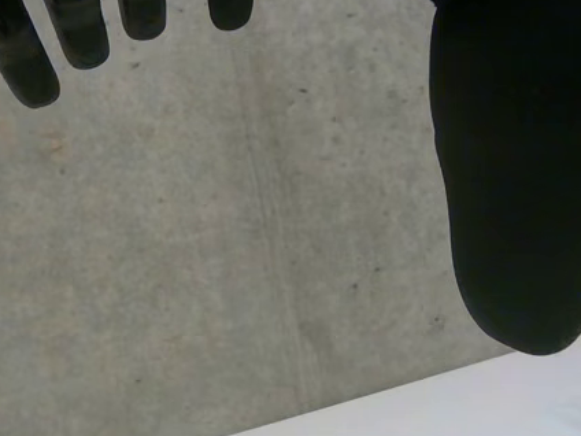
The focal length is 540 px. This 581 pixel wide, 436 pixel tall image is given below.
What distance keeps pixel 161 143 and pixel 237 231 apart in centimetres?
14.7

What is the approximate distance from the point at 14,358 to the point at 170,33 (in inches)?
17.27

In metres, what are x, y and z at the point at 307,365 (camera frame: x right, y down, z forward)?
(0.022, 0.197, 0.719)

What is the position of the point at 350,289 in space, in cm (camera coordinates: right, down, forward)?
(8.0, 9.8, 73.6)

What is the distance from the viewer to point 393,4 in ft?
2.46

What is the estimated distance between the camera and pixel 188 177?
0.67m

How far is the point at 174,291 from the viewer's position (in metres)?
0.67

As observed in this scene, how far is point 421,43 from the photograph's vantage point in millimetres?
762

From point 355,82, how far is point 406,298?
11.95 inches

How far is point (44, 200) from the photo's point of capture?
2.037 feet

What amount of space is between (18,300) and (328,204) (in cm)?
40.6

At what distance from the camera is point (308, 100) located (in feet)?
2.35

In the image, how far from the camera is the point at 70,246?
63.0 centimetres

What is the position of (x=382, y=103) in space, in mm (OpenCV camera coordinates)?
(124, -156, 747)

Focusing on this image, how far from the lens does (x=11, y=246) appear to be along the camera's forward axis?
2.002ft

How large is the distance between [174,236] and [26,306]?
7.66 inches

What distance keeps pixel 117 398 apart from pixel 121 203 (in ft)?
0.79

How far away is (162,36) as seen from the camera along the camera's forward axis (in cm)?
66.1
